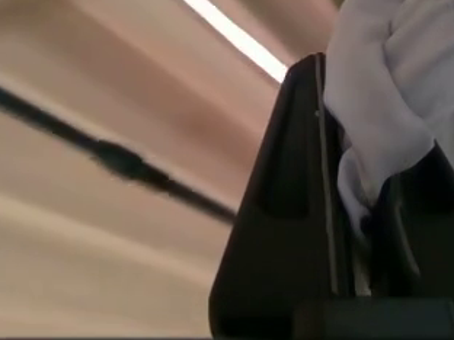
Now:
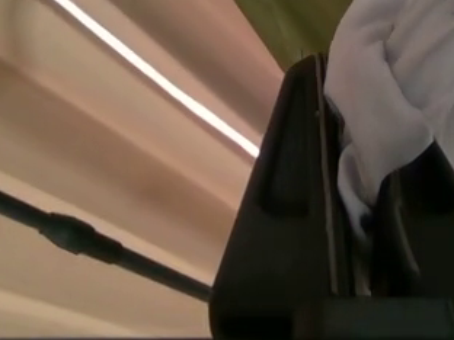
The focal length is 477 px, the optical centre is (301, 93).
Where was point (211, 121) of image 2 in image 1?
[256, 55]
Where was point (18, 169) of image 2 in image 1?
[66, 96]
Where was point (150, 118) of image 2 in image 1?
[195, 50]
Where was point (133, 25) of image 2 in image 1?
out of view
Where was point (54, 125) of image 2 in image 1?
[100, 54]
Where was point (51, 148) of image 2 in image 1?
[98, 77]
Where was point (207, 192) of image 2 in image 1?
[248, 128]
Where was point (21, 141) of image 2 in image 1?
[68, 68]
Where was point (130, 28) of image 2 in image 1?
out of view
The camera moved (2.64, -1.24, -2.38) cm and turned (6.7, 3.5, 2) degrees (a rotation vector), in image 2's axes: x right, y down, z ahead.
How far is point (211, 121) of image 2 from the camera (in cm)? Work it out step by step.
Same point in image 1: (256, 55)
Lens distortion: small
Without the rotation = (256, 55) rotated by (-6.7, -3.5, -2) degrees = (226, 113)
Shift in x = 226 − 211 = 15 px
Pixels from centre = 226 − 301 = -75 px
Depth = (focal length × move right − pixels from centre × move ahead) ÷ shift = (477 × 2.64 − (-75) × (-2.38)) ÷ 15 = (1259.28 − 178.5) ÷ 15 = 1080.78 ÷ 15 = 72.1 cm
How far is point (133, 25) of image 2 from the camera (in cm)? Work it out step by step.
Same point in image 1: out of view, so can't triangulate
Estimated depth ≈ 57.4 cm
